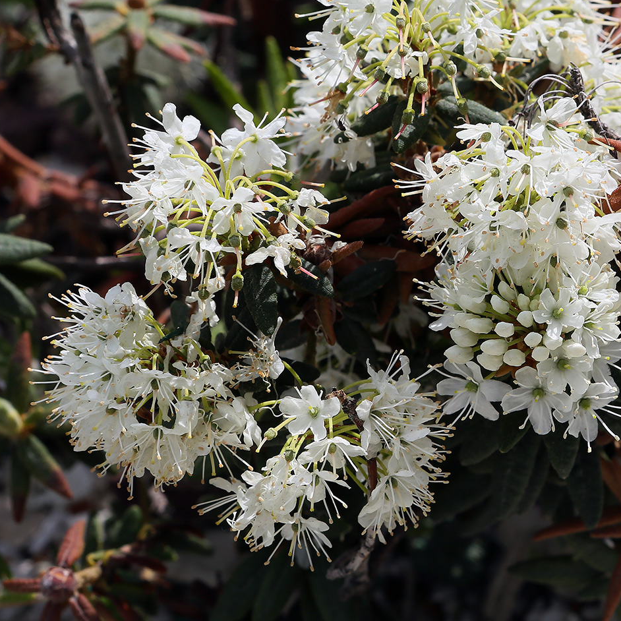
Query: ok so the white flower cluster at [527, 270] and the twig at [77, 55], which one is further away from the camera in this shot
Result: twig
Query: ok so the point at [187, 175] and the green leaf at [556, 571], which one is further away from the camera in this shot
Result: green leaf at [556, 571]
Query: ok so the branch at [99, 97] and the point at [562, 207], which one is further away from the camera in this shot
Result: branch at [99, 97]
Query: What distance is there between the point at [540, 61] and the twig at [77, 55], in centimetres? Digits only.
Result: 10.3
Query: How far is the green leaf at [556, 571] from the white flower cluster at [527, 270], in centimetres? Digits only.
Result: 9.0
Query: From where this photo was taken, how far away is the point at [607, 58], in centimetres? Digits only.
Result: 19.7
